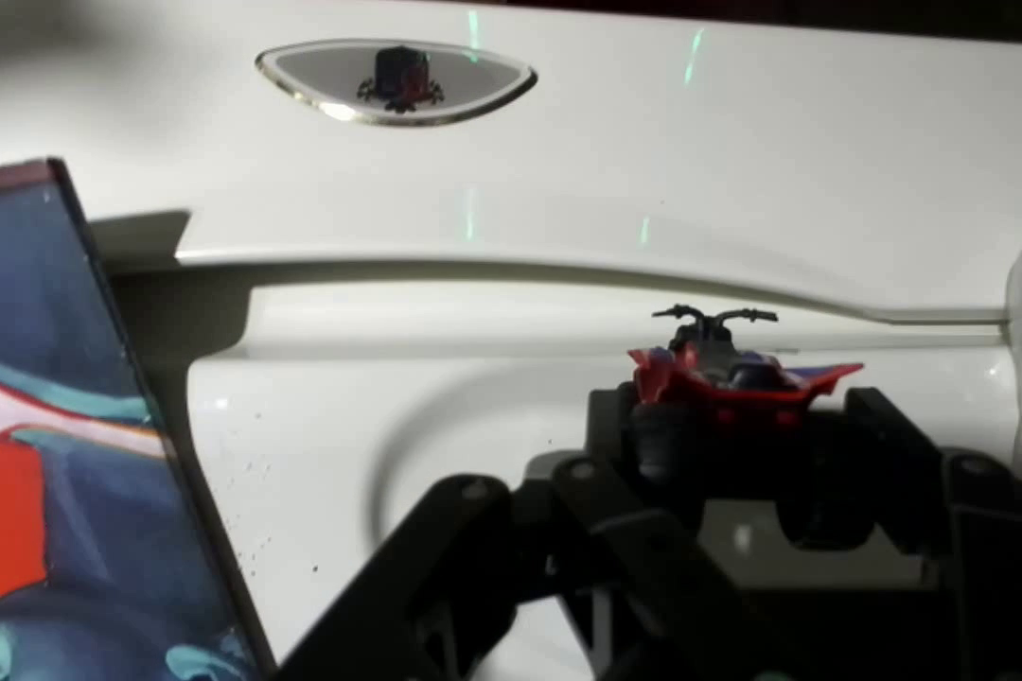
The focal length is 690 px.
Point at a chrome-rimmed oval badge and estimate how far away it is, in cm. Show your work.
Location: (454, 87)
Endpoints: (265, 77), (529, 89)
Size in pixels = √((529 - 265)² + (89 - 77)²) = 264 px
Actual size ≈ 9.0 cm
Distance from the camera = focal length · actual size / size in pixels = 690 · 9.0 / 264 = 23.5 cm
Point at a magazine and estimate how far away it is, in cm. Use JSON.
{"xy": [85, 322], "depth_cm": 19.0}
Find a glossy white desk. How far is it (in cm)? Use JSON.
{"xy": [804, 169], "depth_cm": 26.0}
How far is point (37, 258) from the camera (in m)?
0.186
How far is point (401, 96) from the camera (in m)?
0.243
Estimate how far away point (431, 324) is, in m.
0.231
